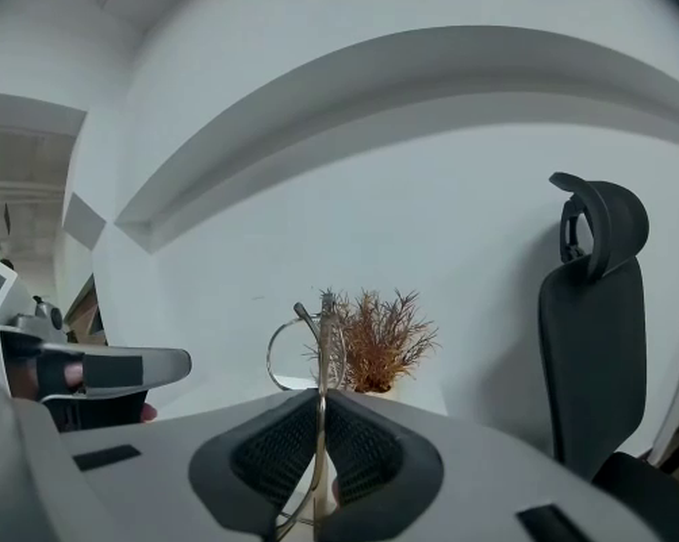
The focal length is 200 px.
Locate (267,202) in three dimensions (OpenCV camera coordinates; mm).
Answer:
(-188, -184, 508)

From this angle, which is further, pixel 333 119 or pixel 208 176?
pixel 208 176

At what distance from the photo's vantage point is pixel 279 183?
49.6cm

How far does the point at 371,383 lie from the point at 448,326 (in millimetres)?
210

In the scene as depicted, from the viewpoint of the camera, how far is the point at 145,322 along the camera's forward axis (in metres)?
0.600

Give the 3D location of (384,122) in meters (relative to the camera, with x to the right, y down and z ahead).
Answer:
(0.107, -0.345, 0.418)

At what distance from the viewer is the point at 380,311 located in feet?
1.412

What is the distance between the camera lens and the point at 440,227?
40.3 centimetres

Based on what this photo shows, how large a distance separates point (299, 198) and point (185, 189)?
464 mm

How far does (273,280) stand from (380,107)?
50.4cm

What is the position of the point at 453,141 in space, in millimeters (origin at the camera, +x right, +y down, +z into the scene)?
(250, -286, 382)

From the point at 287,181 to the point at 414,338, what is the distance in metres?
0.459

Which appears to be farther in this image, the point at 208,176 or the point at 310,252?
the point at 208,176

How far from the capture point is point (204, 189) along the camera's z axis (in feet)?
1.872

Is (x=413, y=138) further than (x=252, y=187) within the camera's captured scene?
No

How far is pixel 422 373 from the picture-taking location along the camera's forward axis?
0.421 m

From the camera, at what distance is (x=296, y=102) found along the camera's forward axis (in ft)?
1.306

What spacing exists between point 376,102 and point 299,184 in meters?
0.278

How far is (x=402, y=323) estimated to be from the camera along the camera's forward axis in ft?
1.091

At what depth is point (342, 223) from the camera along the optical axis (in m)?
0.458

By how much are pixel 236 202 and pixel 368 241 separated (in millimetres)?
395
